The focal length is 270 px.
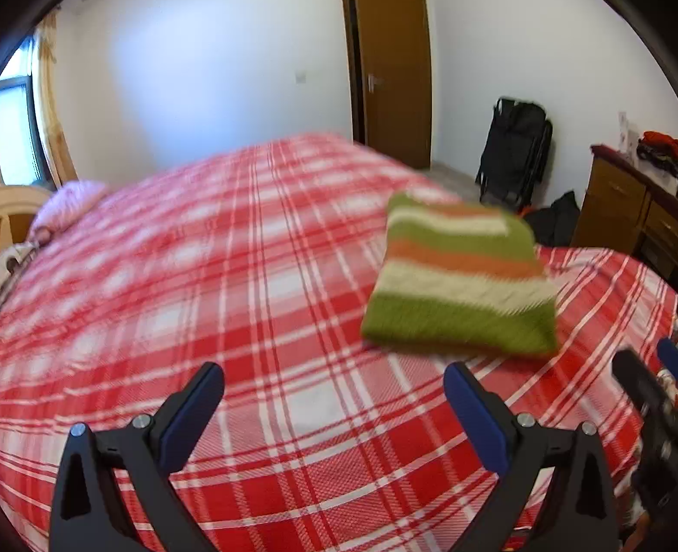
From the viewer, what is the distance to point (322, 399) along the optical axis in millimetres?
207

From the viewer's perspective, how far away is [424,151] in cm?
250.3

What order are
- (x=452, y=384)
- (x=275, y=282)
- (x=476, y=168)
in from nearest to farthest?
(x=452, y=384) → (x=275, y=282) → (x=476, y=168)

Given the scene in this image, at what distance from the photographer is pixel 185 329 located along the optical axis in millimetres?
274

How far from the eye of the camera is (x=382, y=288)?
0.813 feet

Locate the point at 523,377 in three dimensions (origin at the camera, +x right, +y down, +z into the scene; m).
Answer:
(0.185, 0.097, 0.201)

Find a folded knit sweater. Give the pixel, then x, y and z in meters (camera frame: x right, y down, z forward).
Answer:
(461, 279), at (0.125, 0.003, 0.249)

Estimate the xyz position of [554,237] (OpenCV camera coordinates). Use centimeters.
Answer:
(118.0, -22.4, 108.0)

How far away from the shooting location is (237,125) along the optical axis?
186.1 cm

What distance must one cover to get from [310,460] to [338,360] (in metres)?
0.098

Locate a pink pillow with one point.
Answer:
(68,201)

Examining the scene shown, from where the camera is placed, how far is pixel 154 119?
5.009 ft

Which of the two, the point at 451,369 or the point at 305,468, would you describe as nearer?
the point at 451,369

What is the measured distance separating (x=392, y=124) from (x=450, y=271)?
8.008 ft

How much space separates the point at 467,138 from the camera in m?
2.037

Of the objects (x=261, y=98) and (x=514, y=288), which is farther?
(x=261, y=98)

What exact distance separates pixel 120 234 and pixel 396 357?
772 mm

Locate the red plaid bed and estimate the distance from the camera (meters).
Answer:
(210, 275), 0.356 meters

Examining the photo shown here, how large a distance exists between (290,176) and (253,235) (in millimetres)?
331

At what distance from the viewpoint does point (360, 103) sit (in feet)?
6.636
